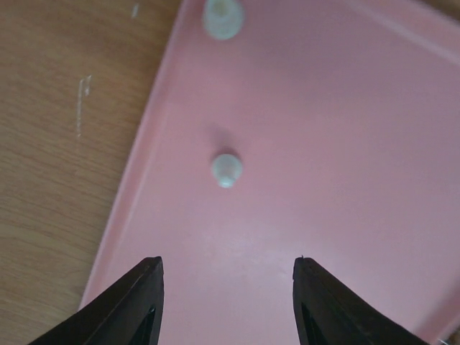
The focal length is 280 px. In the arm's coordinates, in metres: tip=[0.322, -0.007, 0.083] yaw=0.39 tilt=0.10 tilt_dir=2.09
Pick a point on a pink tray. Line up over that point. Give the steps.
Pink tray: pixel (333, 95)
Where the gripper would land: (231, 194)
Offset right in the image ≈ 0.052 m
Offset up in the image ≈ 0.054 m
Image right, in the arm's axes = (cos(yaw), sin(yaw)) = (cos(0.39), sin(0.39)) = (0.925, 0.380)
Image up, in the arm's axes = (-sin(yaw), cos(yaw)) = (-0.380, 0.925)
Move = offset right × image right + offset up × image up = 0.052 × (0.925, 0.380) + 0.054 × (-0.380, 0.925) = (0.028, 0.070) m
Target = tip + move = (0.322, -0.007) + (0.028, 0.070) = (0.350, 0.063) m
Length of the move = √(0.028² + 0.070²) = 0.075 m
Lined up already (within 0.02 m)? 0.075 ≥ 0.02, so no
